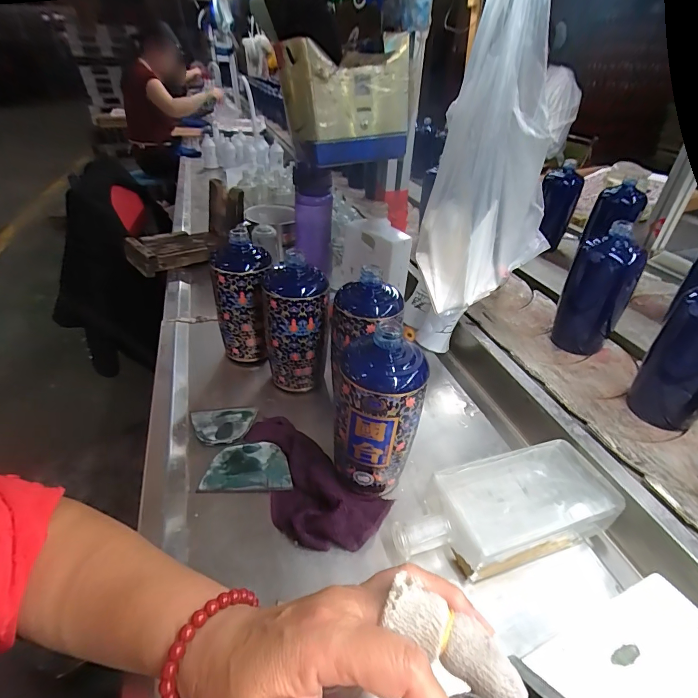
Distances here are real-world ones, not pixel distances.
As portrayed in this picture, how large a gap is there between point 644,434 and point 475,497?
266 millimetres

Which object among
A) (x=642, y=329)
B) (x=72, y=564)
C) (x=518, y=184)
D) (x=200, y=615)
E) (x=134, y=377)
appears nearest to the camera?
(x=200, y=615)

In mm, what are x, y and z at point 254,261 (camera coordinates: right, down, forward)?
(-126, -115, 509)

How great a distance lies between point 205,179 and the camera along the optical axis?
147.5 centimetres

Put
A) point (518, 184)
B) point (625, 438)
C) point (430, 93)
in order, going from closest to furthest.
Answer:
point (518, 184) → point (625, 438) → point (430, 93)

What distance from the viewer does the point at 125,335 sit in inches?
48.07

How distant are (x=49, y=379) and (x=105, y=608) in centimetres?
168.7

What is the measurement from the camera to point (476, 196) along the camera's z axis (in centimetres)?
39.2

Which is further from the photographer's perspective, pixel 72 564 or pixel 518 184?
pixel 518 184

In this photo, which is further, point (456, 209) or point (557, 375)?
point (557, 375)

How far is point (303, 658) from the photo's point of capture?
15.9 centimetres

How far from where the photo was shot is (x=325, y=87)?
0.486 metres

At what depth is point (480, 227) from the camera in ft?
1.347

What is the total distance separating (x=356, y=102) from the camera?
507 millimetres

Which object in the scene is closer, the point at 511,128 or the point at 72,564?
the point at 72,564

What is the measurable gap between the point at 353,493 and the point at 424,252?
276 millimetres

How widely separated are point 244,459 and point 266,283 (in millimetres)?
212

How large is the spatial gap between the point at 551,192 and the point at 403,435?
79.7 cm

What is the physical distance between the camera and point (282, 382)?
1.730ft

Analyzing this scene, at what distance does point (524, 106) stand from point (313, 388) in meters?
0.402

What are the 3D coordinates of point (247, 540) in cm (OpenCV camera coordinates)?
(-9.7, 18.3, 36.7)

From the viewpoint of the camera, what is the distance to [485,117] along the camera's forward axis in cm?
35.6

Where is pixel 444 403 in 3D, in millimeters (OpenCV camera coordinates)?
(134, 76, 538)
